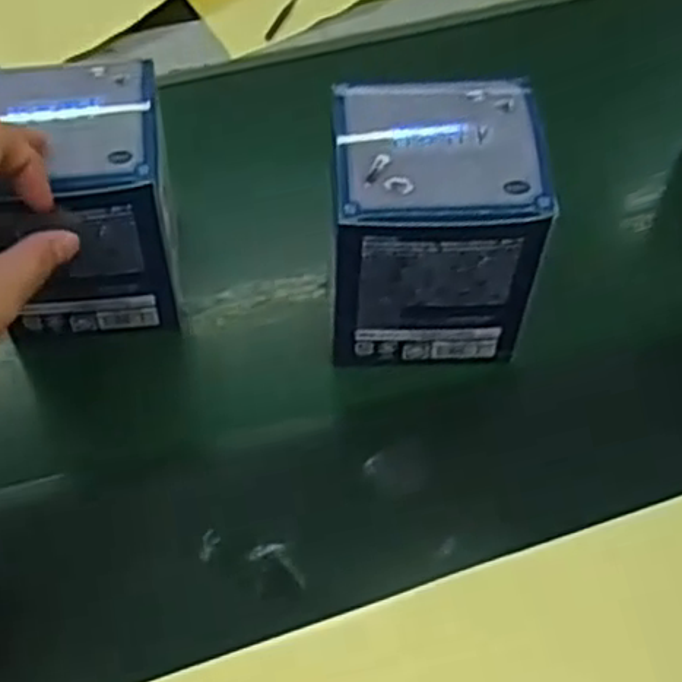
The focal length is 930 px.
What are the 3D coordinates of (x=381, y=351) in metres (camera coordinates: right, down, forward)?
(0.017, 0.006, 0.422)

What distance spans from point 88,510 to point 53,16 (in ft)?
0.969

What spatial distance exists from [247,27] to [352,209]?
0.836 ft

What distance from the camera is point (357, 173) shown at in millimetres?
370

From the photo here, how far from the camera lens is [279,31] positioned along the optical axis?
57.0 centimetres

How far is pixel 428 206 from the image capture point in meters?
0.364

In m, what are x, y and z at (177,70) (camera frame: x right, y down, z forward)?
(-0.096, -0.155, 0.550)

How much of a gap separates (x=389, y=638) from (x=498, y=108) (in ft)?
0.699

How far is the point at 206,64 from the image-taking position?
55.5 centimetres

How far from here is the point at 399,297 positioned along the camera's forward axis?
0.393m

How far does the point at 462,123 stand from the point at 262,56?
219mm

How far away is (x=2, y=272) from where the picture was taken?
30.7 cm

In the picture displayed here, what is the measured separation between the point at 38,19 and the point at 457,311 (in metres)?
0.331

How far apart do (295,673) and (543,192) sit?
20.4 cm

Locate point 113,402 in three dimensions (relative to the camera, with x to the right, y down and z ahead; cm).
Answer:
(-11.3, 3.1, 45.1)

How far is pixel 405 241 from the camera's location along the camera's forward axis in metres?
0.368

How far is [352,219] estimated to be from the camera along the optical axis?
0.361m

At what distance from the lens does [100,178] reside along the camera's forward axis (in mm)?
374
